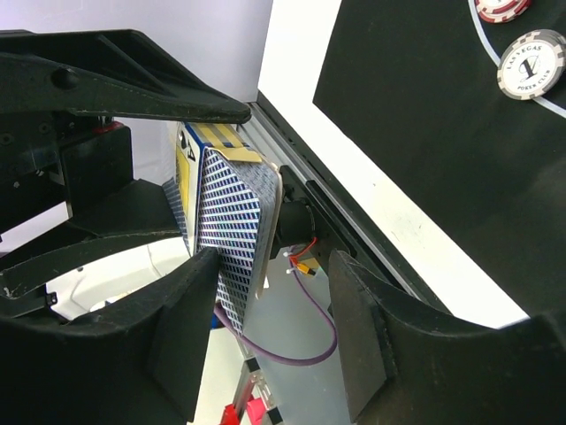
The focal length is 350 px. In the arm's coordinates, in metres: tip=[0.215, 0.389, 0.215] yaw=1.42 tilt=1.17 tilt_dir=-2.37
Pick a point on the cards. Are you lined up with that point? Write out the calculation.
Cards: at (237, 221)
Where the gripper would land if lowered vertically: (538, 200)
Gap right in the image ≈ 0.009 m (as if seen from straight overhead; perspective puts the point's pixel left of the landing spot)
Gap up in the image ≈ 0.021 m (as if seen from straight overhead; perspective puts the point's pixel below the landing spot)
Image right, in the arm's axes = (cos(yaw), sin(yaw)) = (cos(1.42), sin(1.42)) = (0.150, 0.989)
Image up, in the arm's axes = (-sin(yaw), cos(yaw)) = (-0.989, 0.150)
Move = gap right * image right + gap up * image up = 0.009 * (0.150, 0.989) + 0.021 * (-0.989, 0.150) = (-0.019, 0.012) m
Target = tip + move = (0.215, 0.389) + (-0.019, 0.012) = (0.196, 0.401) m
Length of the move = sqrt((-0.019)^2 + 0.012^2) = 0.022 m
Lined up (within 0.02 m)? 0.022 >= 0.02, so no
